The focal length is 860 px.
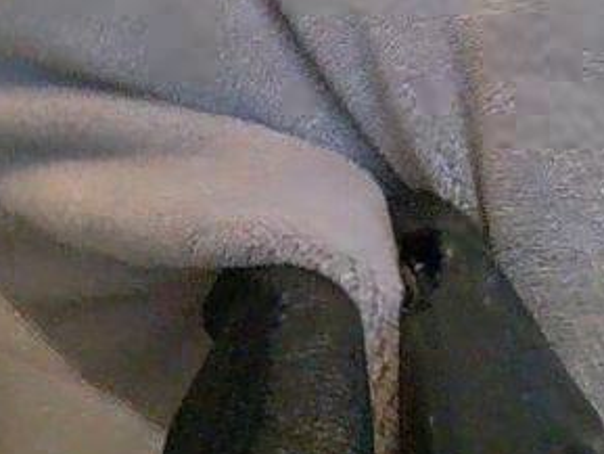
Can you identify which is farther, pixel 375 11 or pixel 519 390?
pixel 375 11

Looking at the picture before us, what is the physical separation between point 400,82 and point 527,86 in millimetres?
14

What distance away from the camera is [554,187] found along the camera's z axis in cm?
9.0

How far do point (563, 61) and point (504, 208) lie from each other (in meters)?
0.017

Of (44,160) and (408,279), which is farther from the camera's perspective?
(44,160)

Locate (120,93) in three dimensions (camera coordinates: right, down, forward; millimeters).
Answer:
(-22, -16, 103)

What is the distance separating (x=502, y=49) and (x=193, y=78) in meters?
0.035

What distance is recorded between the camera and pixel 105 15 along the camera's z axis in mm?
101

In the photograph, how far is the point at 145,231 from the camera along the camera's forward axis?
8.9 centimetres

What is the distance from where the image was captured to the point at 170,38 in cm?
10.0

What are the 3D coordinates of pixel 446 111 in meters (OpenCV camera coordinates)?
(0.016, -0.013, 0.094)

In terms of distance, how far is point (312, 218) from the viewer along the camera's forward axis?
0.084 m

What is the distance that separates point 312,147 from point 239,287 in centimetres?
2.4

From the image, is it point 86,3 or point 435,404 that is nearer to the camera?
point 435,404

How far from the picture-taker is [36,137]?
0.103 meters

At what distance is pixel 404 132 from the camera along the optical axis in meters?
0.095

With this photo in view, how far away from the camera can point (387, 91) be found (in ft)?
0.313

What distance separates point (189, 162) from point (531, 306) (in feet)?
0.129

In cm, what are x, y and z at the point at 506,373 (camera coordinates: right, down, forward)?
(1.6, 1.1, 6.9)

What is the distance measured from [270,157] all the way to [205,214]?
12mm

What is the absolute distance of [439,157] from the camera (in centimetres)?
9.4
